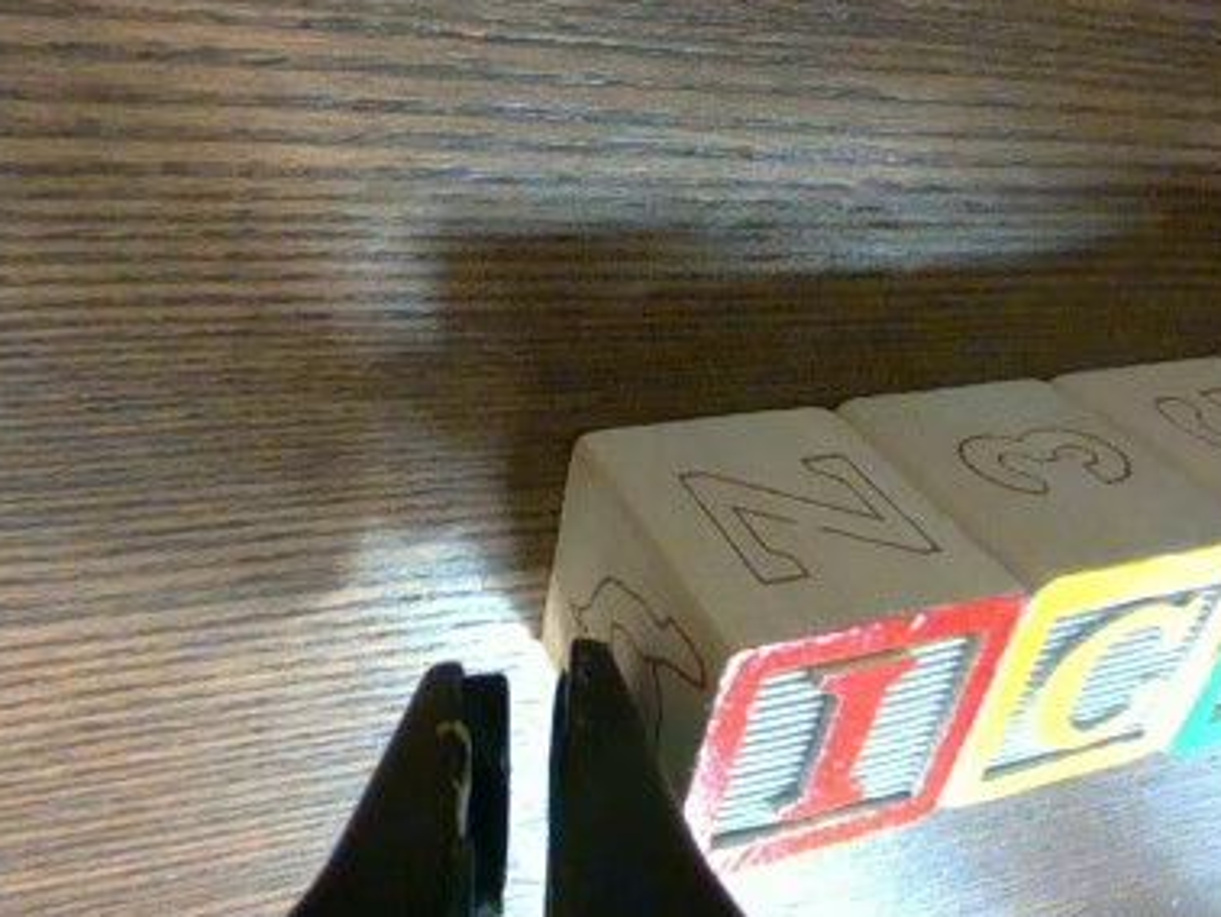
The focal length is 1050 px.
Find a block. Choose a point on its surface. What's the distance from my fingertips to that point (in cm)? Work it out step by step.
Where the fingertips would meet: pixel (477, 719), depth ≈ 9.5 cm
Block: pixel (799, 605), depth ≈ 8.4 cm
Forward = object depth - fingertip depth = 8.4 - 9.5 = -1.1 cm
Right of the fingertips ≈ 2.6 cm
Down from the fingertips ≈ -1.3 cm
Total distance = √(forward² + right² + down²) = √((-1.1)² + 2.6² + (-1.3)²) = 3.1 cm
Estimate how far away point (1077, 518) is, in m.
0.097
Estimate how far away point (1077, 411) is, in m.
0.114
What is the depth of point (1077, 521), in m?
0.097
